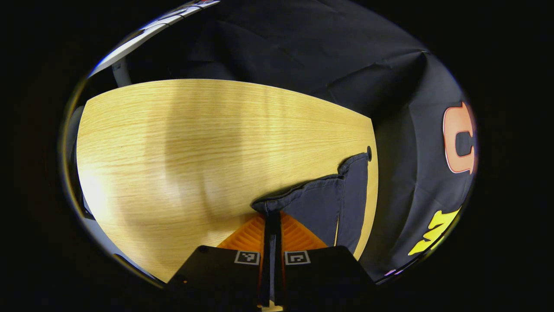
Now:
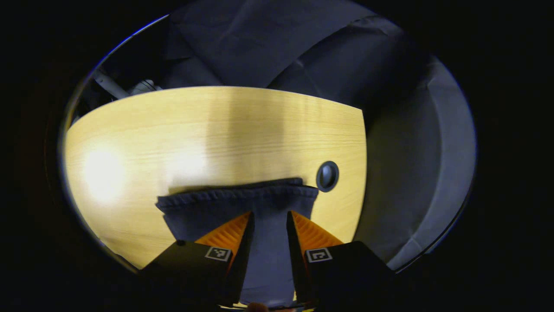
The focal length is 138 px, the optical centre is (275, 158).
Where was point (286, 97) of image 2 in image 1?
[356, 116]
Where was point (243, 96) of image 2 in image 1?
[347, 115]
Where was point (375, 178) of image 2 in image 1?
[387, 163]
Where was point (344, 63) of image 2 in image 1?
[360, 87]
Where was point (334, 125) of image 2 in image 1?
[369, 132]
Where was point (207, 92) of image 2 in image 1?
[337, 108]
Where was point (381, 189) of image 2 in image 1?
[391, 169]
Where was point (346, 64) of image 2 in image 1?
[362, 88]
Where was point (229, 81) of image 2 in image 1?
hidden
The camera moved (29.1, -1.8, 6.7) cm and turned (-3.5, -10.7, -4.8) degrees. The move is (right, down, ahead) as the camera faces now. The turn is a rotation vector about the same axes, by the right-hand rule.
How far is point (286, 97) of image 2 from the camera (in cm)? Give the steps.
Same point in image 1: (356, 116)
Lens distortion: too large to triangulate
Depth ≈ 21.5 cm
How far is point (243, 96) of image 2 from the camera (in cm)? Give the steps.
Same point in image 1: (347, 115)
Lens distortion: too large to triangulate
Depth ≈ 18.5 cm
